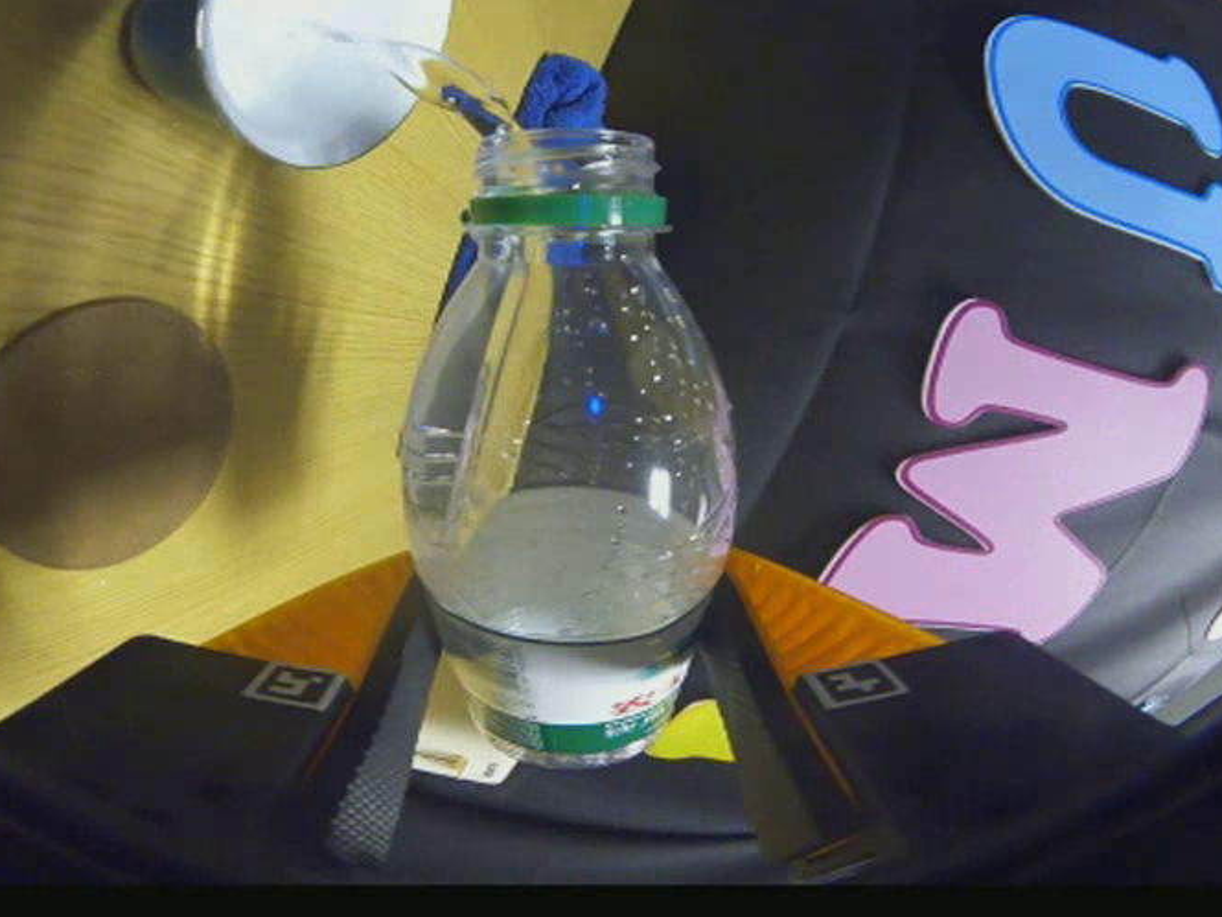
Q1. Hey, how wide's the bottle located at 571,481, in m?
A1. 0.059 meters

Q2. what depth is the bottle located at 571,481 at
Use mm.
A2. 97 millimeters

